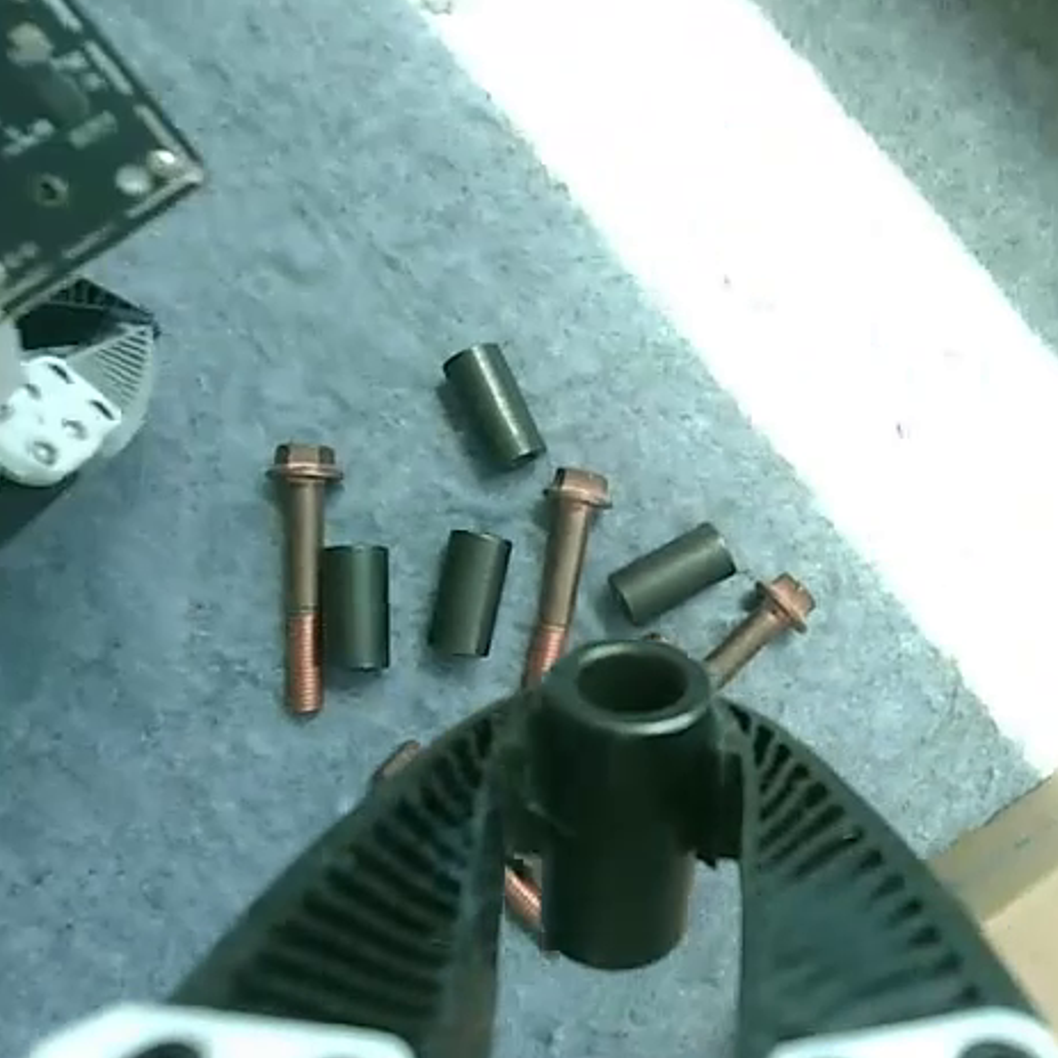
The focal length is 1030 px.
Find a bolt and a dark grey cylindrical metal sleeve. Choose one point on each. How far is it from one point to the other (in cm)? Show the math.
Bolt: pixel (302, 467), depth: about 28.0 cm
Dark grey cylindrical metal sleeve: pixel (481, 375), depth: about 28.9 cm
Offset across the image: about 5.3 cm
Depth offset = 28.9 - 28.0 = 0.9 cm
Straight-line distance = sqrt(offset across the image^2 + depth offset^2) = sqrt(5.3^2 + 0.9^2) = 5.4 cm
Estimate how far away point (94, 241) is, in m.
0.158
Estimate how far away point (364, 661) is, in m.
0.278
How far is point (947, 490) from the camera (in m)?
0.327
